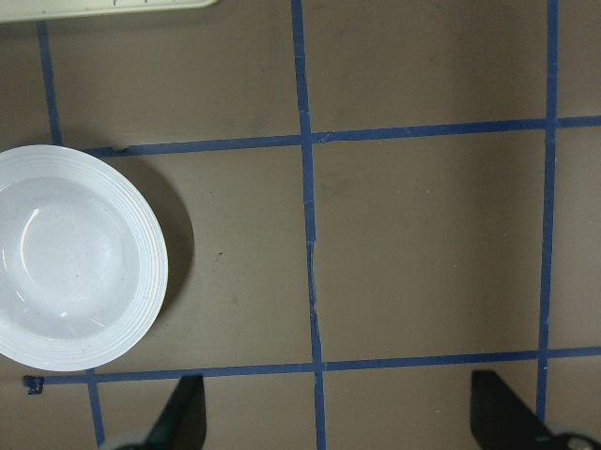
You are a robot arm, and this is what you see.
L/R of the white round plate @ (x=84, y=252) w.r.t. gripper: Left.
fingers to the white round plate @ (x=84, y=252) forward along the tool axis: 0.28m.
